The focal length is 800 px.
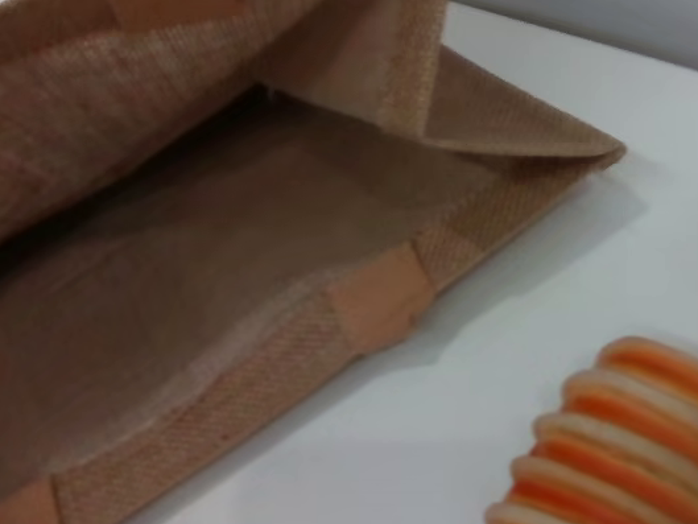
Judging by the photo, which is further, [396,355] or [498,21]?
[498,21]

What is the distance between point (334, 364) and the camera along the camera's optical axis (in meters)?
0.29

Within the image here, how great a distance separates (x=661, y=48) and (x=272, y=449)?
26.1 centimetres

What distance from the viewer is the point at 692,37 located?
1.197 feet

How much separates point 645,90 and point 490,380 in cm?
15.2

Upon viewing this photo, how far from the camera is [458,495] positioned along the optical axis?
251 millimetres

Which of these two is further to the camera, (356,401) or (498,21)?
(498,21)

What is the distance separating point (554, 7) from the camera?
0.41m

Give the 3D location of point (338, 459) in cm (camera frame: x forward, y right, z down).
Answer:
(27.2, -0.4, 6.7)

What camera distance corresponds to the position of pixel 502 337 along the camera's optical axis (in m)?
0.28

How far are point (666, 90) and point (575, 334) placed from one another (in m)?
0.13

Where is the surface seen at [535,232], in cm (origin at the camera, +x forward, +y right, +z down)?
(30.8, 7.2, -1.1)

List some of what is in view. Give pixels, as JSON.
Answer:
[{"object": "striped loaf", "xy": [630, 473]}]

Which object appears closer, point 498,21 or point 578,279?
point 578,279

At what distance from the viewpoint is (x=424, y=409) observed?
27.4 cm

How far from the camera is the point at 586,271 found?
290 millimetres

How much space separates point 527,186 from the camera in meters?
0.30

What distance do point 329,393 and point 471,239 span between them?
3.02 inches
